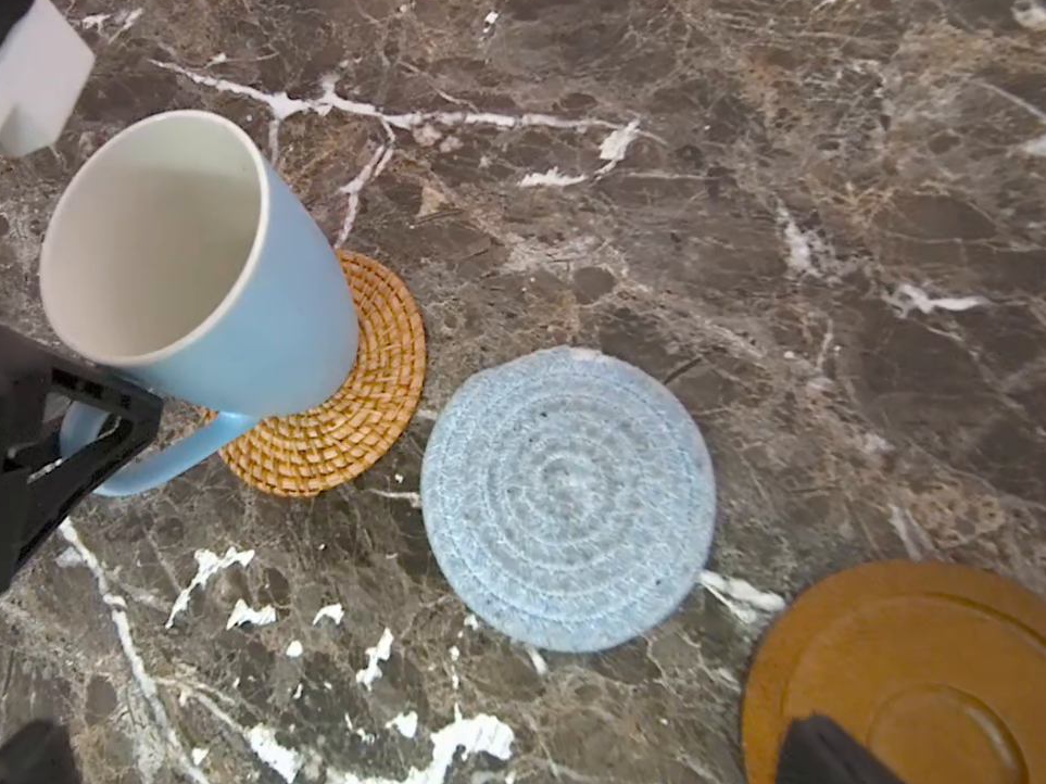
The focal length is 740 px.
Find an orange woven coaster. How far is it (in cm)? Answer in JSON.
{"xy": [300, 453], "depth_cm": 30.8}
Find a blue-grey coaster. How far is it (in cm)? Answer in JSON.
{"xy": [568, 484], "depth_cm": 27.2}
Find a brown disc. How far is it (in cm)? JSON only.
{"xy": [959, 674], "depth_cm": 21.9}
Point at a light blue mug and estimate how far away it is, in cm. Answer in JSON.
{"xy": [249, 307], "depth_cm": 22.2}
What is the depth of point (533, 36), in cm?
35.6
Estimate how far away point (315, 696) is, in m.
0.278
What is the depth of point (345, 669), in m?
0.278
